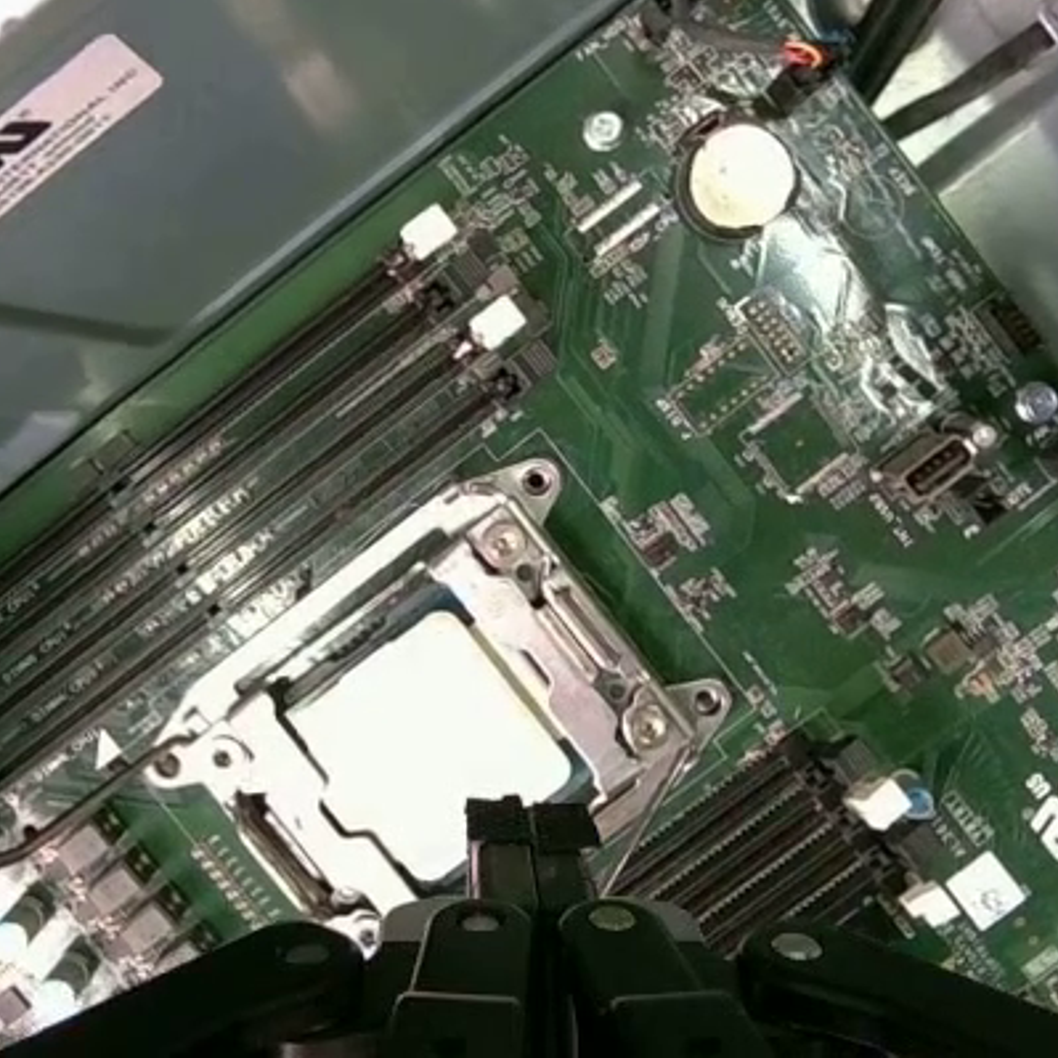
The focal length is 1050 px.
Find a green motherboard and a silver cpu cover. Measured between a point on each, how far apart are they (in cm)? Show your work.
Green motherboard: at (833, 489), depth: about 20.8 cm
Silver cpu cover: at (452, 672), depth: about 20.2 cm
Offset across the image: about 8.3 cm
Depth offset = 20.8 - 20.2 = 0.6 cm
Distance = sqrt(offset across the image^2 + depth offset^2) = sqrt(8.3^2 + 0.6^2) = 8.3 cm
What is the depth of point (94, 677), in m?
0.21
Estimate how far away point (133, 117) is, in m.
0.11
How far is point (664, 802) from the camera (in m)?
0.21
